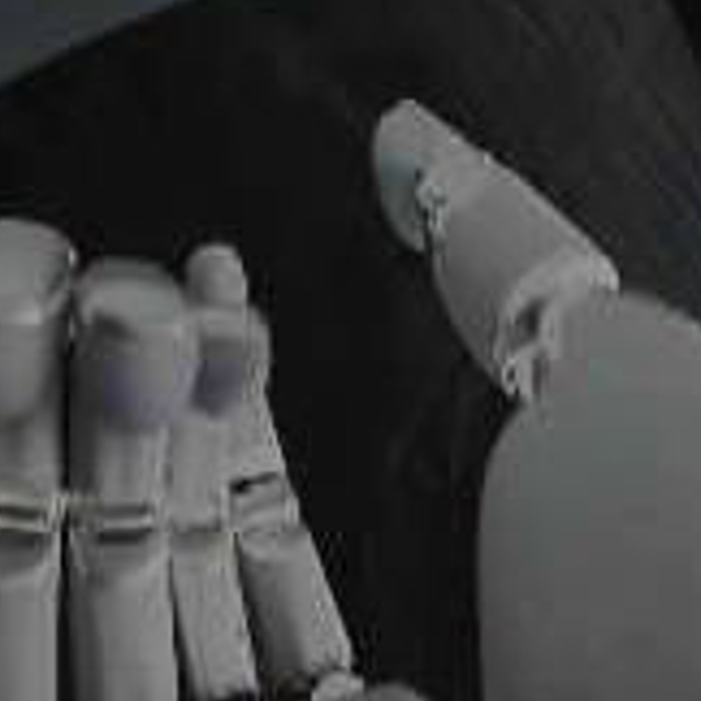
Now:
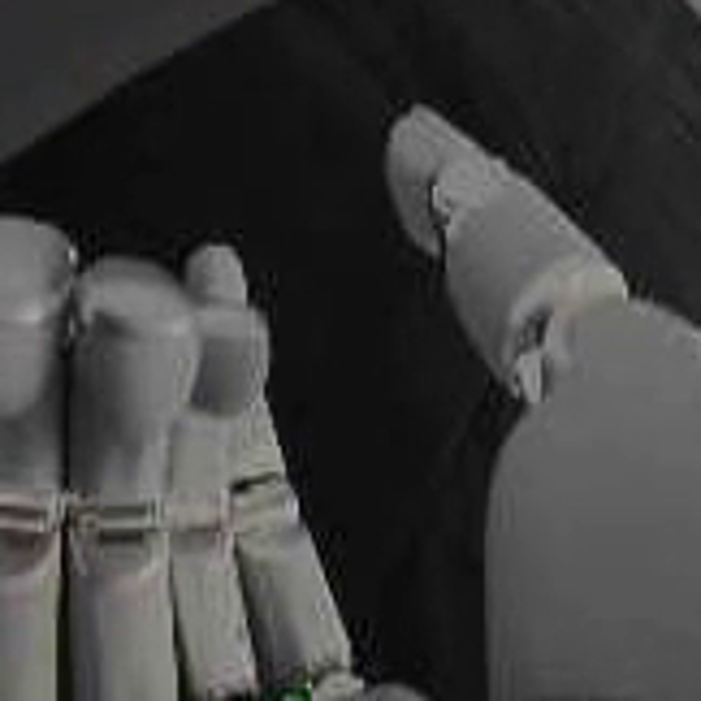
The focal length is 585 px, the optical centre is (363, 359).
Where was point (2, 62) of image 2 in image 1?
out of view
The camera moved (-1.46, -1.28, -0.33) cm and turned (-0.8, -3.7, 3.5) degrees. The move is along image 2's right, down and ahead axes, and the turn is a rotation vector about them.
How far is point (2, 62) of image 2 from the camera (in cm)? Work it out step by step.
In image 1: out of view, so can't triangulate
Estimated depth ≈ 21.2 cm
